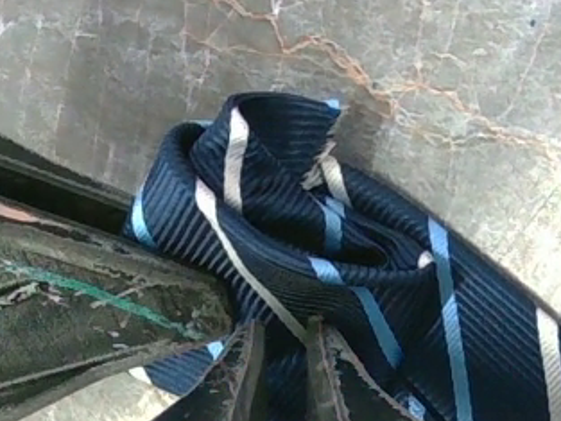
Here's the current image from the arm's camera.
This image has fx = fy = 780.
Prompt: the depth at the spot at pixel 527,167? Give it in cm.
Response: 13.4 centimeters

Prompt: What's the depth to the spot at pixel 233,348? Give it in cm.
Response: 13.0 centimeters

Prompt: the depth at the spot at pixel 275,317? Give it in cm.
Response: 14.4 centimeters

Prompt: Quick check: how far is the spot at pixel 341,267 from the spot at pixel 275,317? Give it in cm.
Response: 1.7 centimeters

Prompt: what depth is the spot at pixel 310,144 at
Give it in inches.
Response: 6.1 inches

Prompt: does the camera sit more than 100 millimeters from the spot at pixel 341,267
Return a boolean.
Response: True

